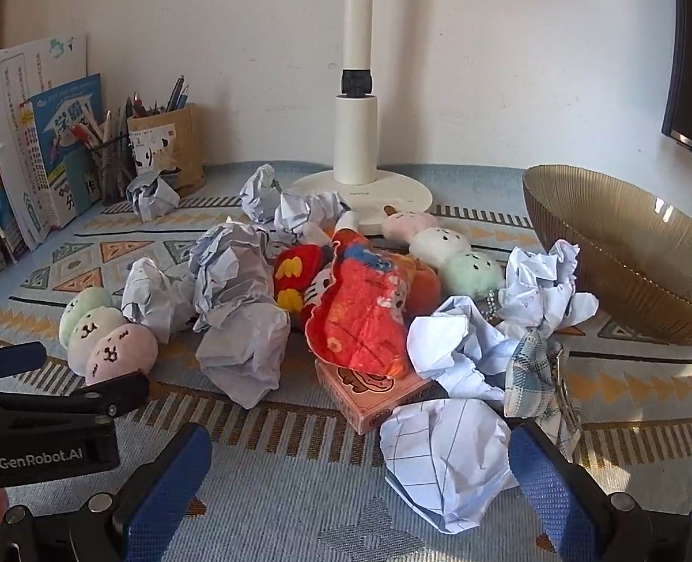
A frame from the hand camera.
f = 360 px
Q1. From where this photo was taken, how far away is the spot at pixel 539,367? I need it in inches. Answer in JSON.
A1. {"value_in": 5.6}

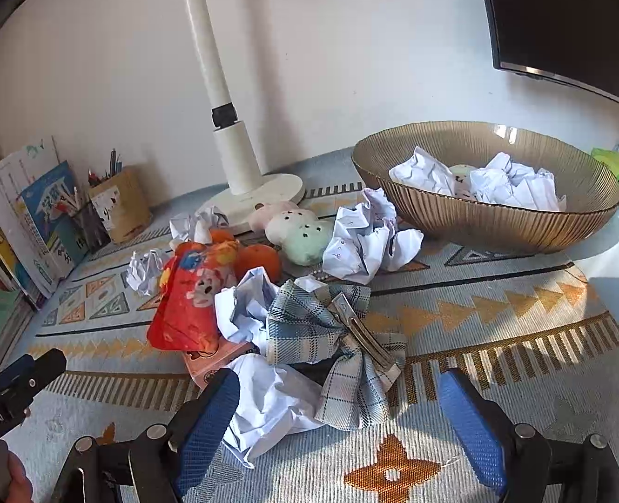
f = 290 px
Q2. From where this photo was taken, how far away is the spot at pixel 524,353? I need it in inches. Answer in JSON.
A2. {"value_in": 5.0}

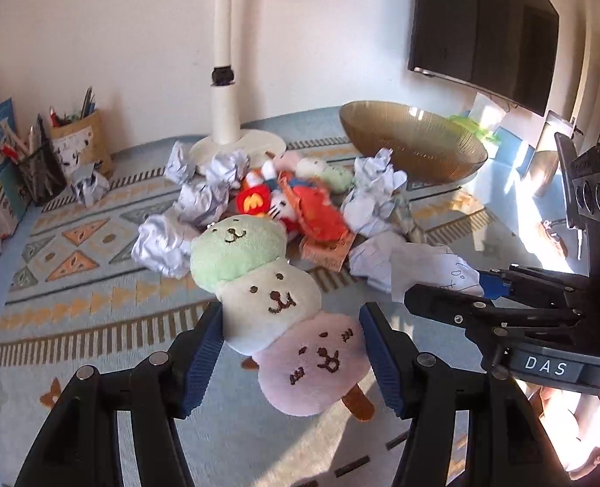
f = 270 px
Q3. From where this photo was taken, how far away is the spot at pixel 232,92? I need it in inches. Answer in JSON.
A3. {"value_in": 13.9}

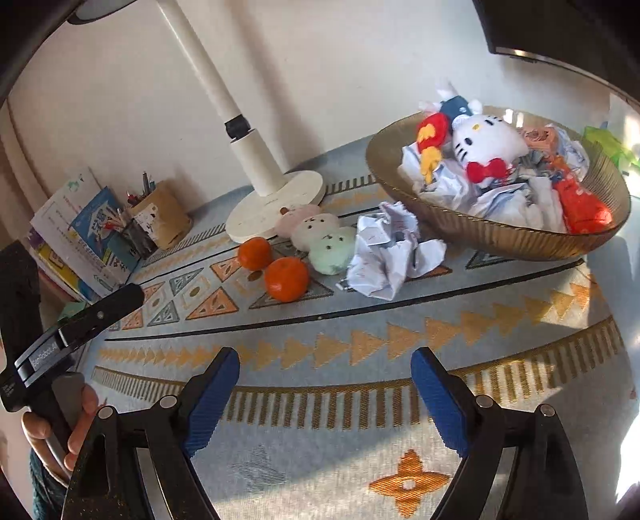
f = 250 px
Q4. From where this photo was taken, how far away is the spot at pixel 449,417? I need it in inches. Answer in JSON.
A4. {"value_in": 2.7}

